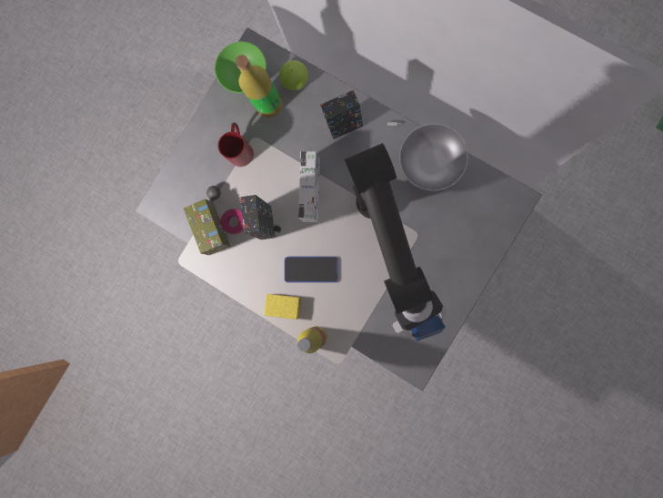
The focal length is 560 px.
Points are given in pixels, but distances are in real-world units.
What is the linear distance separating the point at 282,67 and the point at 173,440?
4.958 ft

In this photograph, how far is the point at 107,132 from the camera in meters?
2.349

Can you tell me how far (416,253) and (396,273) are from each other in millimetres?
475

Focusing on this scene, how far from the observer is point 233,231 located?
1.563 meters

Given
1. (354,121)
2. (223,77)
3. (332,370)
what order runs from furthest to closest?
(332,370) → (223,77) → (354,121)

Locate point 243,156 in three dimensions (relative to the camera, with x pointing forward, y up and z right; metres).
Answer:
(1.517, 0.250, -0.238)

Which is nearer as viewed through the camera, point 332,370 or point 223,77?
point 223,77

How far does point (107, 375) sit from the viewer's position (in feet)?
7.446

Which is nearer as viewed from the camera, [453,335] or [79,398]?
[453,335]

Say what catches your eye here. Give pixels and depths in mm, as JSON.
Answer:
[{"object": "bowl", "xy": [229, 67], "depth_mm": 1610}, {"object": "sponge", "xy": [282, 306], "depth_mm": 1520}, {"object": "bottle", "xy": [312, 340], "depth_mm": 1353}, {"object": "box", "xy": [343, 114], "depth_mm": 1404}]

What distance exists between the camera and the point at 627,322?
208.3 centimetres

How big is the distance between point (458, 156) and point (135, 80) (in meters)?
1.499

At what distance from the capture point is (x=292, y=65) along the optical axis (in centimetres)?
152.8

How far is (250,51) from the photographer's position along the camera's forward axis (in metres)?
1.591

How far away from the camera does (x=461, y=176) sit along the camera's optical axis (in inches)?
58.22

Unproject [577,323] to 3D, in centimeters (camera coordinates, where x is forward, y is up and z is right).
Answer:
(210.1, -28.1, 92.8)

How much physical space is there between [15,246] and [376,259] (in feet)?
5.454

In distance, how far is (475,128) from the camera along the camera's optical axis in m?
1.680
